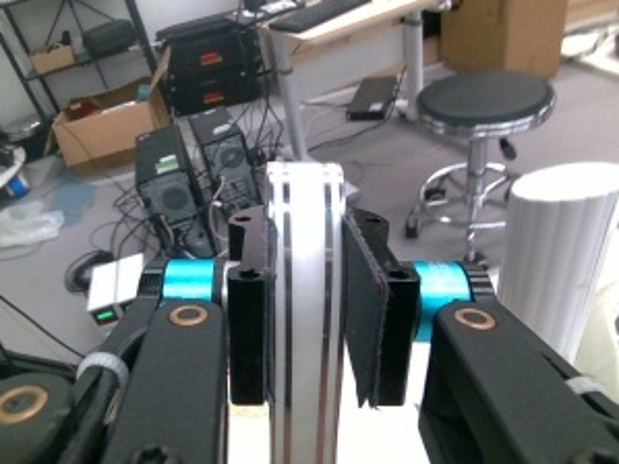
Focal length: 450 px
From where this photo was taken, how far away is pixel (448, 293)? 8.2 centimetres
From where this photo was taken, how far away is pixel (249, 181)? 164.6 centimetres
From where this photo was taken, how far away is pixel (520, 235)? 10.2 centimetres
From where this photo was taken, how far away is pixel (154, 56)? 244.1 centimetres
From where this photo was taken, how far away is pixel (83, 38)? 236.4 centimetres
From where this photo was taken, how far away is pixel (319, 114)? 239.3 centimetres
